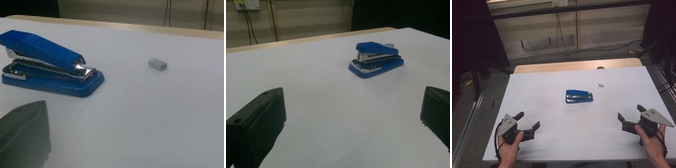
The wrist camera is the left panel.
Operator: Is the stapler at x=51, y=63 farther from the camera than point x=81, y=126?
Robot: yes
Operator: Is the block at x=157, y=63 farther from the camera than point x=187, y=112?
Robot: yes
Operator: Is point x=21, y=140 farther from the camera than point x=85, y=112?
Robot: no
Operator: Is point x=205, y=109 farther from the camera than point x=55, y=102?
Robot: no
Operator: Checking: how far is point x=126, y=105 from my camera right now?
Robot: 25.0 cm
